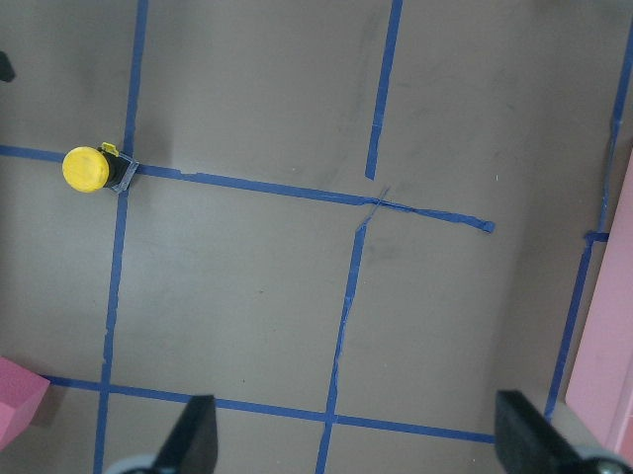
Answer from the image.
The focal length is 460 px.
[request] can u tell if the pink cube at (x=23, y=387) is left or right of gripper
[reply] Left.
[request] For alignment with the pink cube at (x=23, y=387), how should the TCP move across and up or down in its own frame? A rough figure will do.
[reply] 31 cm left; 12 cm down.
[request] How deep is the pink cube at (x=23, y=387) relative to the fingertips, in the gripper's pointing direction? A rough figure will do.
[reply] 29 cm.
